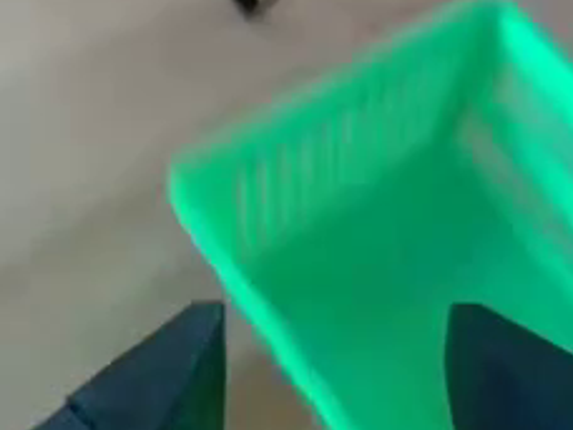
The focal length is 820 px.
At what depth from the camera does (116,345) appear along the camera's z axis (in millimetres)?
285

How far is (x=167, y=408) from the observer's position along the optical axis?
0.074m

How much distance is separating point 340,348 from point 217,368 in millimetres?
226

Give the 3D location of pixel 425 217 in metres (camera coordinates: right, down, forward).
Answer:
(0.059, 0.001, 0.345)

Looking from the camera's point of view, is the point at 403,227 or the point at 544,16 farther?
the point at 544,16

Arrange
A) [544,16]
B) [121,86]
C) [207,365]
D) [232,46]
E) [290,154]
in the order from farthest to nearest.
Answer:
[544,16] > [232,46] > [121,86] > [290,154] > [207,365]

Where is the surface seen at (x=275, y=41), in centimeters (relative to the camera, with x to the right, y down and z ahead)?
(-0.5, -7.5, 35.0)

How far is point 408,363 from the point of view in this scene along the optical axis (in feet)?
1.050

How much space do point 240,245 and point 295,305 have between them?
40mm

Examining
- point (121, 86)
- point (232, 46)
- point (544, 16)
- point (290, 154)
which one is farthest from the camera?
point (544, 16)

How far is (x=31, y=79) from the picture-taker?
0.968 feet

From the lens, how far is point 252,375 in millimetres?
305

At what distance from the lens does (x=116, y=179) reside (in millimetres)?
301

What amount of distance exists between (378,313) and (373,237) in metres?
0.031

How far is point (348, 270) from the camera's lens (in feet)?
1.062

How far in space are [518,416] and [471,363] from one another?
0.012m

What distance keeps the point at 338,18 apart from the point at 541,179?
4.54 inches

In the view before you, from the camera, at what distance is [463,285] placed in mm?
342

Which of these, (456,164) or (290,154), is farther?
(456,164)

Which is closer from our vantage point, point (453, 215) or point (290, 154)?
point (290, 154)

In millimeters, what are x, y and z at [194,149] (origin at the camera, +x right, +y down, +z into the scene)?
(-36, -26, 319)

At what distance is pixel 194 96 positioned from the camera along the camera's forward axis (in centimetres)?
32.4
